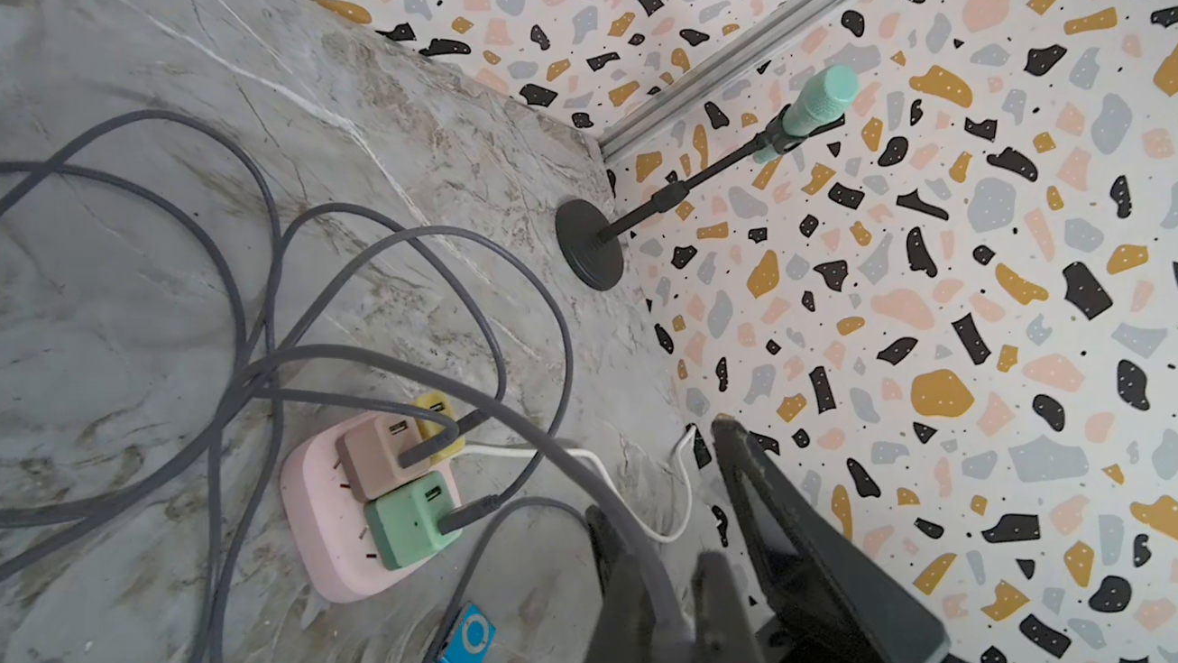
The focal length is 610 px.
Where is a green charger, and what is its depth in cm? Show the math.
Position in the image: (407, 511)
Endpoints: (376, 541), (453, 502)
Size in the image = sqrt((453 - 376)**2 + (541 - 502)**2) = 86 px
Actual size ~ 4.9 cm
Depth = focal length * actual size / size in the image = 610 * 4.9 / 86 = 34.8 cm
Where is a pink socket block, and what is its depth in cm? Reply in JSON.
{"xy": [328, 527], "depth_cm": 34.8}
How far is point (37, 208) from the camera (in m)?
0.323
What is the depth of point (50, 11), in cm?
36.9
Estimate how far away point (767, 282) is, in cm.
80.5
